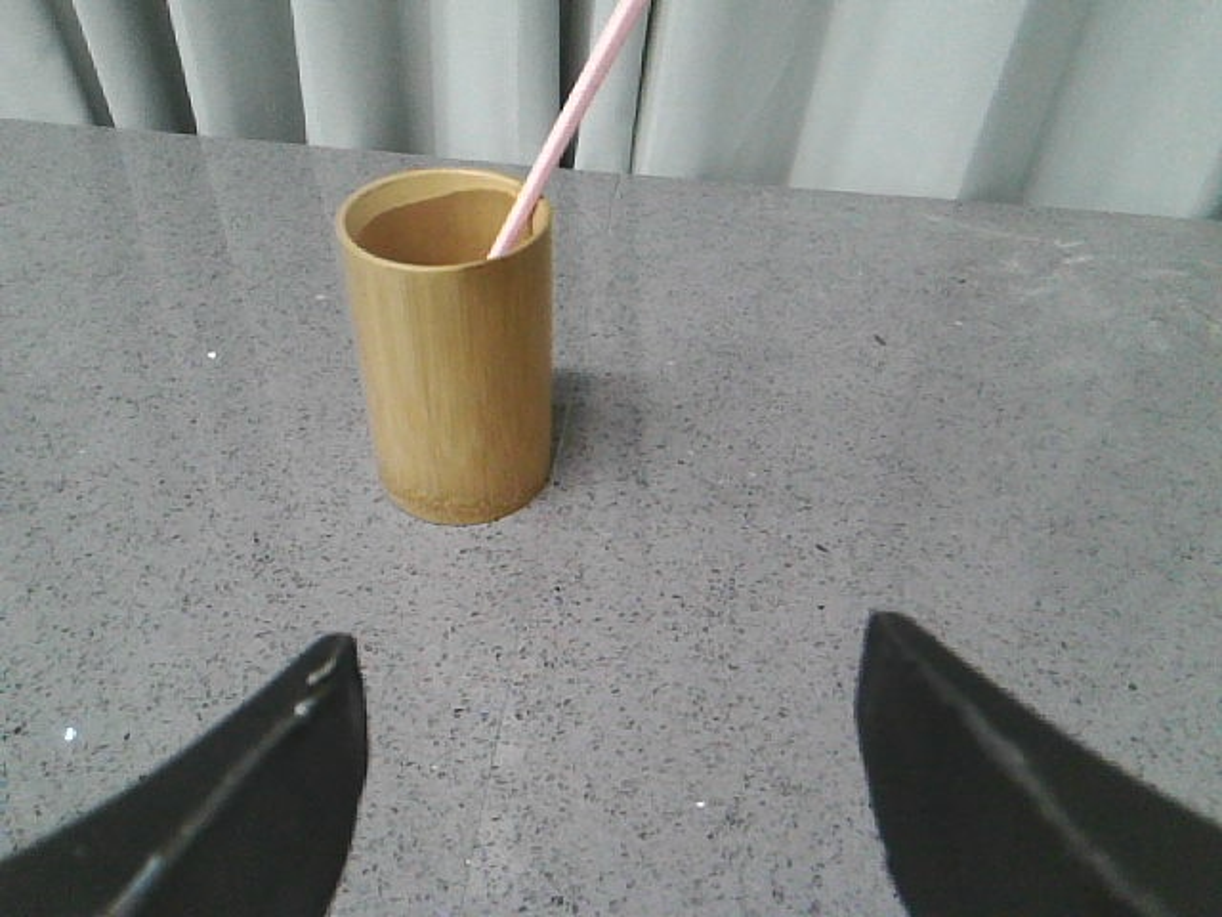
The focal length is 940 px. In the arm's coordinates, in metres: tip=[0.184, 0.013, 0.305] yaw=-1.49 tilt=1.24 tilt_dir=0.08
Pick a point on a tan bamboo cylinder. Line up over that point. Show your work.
Tan bamboo cylinder: pixel (453, 344)
Where the gripper would land: below the picture
Offset right in the picture ≈ -0.061 m
Offset up in the picture ≈ 0.216 m
Picture right, in the arm's axes = (cos(yaw), sin(yaw)) = (cos(-1.49), sin(-1.49)) = (0.081, -0.997)
Picture up, in the arm's axes = (-sin(yaw), cos(yaw)) = (0.997, 0.081)
Move = offset right × picture right + offset up × picture up = -0.061 × (0.081, -0.997) + 0.216 × (0.997, 0.081) = (0.210, 0.078) m
New position = tip + move = (0.184, 0.013) + (0.210, 0.078) = (0.394, 0.091) m
Length of the move = √(0.210² + 0.078²) = 0.224 m
Lined up already (within 0.02 m)? 0.224 ≥ 0.02, so no
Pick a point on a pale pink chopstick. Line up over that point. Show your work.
Pale pink chopstick: pixel (569, 119)
Where the gripper would land: below the picture
Offset right in the picture ≈ -0.018 m
Offset up in the picture ≈ 0.278 m
Picture right, in the arm's axes = (cos(yaw), sin(yaw)) = (cos(-1.49), sin(-1.49)) = (0.081, -0.997)
Picture up, in the arm's axes = (-sin(yaw), cos(yaw)) = (0.997, 0.081)
Move = offset right × picture right + offset up × picture up = -0.018 × (0.081, -0.997) + 0.278 × (0.997, 0.081) = (0.276, 0.040) m
New position = tip + move = (0.184, 0.013) + (0.276, 0.040) = (0.460, 0.053) m
Length of the move = √(0.276² + 0.040²) = 0.279 m
Lined up already (within 0.02 m)? 0.279 ≥ 0.02, so no
